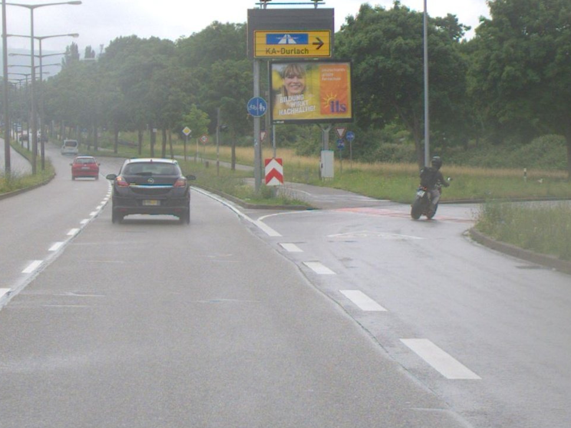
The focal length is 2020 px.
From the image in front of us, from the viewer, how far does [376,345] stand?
15.5 meters

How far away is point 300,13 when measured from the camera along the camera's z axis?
57.0 m

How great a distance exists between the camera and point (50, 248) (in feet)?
95.0

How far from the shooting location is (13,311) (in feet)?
58.6

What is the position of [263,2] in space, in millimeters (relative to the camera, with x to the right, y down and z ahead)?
(-677, -6288, 60352)

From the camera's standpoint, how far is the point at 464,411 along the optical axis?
38.7 ft

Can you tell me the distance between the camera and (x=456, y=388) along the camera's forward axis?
12850mm

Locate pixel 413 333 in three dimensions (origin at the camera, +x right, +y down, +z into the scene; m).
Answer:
(1.05, 0.98, 16.70)

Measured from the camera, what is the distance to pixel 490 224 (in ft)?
131

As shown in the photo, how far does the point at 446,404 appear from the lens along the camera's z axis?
1227 centimetres

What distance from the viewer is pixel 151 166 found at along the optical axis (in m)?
42.4
